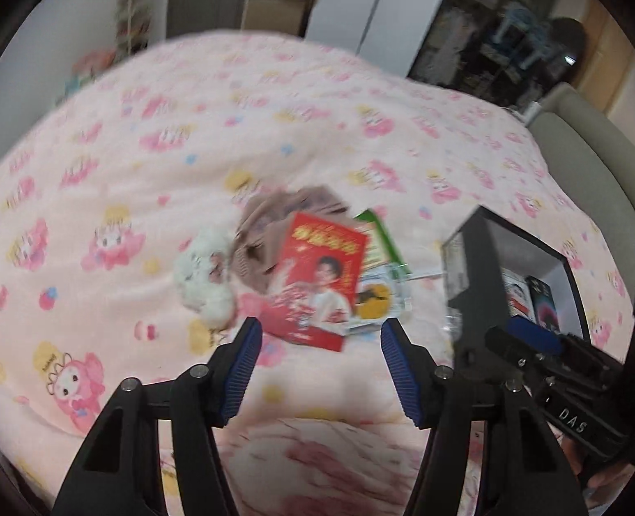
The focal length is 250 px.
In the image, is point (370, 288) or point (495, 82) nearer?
point (370, 288)

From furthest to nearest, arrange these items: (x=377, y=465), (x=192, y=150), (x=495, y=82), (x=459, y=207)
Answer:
(x=495, y=82)
(x=459, y=207)
(x=192, y=150)
(x=377, y=465)

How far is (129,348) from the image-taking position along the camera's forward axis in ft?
0.58

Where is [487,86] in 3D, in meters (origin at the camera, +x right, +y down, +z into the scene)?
(1.303, -1.315, 1.270)

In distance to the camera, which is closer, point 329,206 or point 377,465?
point 377,465

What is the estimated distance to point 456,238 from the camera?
0.35 metres

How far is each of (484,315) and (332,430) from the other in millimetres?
219

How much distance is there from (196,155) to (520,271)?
60.3cm

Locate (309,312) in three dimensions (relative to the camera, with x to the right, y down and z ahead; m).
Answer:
(-0.008, 0.053, 0.241)

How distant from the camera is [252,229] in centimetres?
27.8

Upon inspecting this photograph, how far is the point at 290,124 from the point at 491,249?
352 mm

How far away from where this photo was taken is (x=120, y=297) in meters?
0.20

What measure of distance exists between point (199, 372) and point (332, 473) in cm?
10.7

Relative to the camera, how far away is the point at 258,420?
17.9 cm

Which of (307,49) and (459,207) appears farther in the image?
(307,49)

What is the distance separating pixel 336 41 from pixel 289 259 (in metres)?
1.79

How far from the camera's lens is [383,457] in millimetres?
128

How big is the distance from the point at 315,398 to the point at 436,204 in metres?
0.38

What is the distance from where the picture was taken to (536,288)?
336 millimetres

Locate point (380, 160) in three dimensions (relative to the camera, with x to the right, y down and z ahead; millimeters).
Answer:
(116, -181, 437)

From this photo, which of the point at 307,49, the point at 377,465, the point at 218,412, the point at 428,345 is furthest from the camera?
the point at 307,49

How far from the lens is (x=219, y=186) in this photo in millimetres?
312

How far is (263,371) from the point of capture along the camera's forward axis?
0.21m
